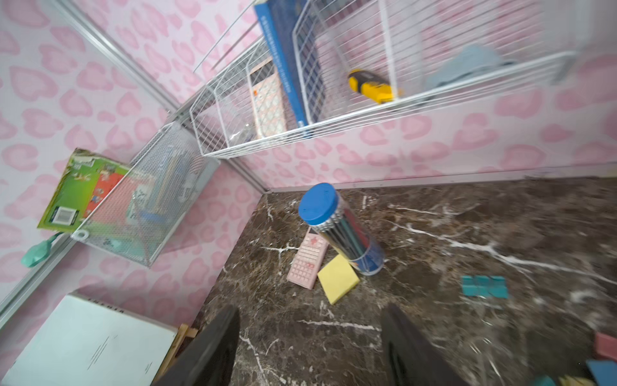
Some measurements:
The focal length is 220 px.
[request] I want the one farther from the camera, point (528, 243) or point (98, 109).
[reply] point (98, 109)
[request] If I'm looking through this camera, how far away is point (268, 233) in centimetres? Number only.
[reply] 72.1
[request] What is the true 3D distance from point (528, 243) to point (305, 162) in centimetres? Number only.
[reply] 50.7
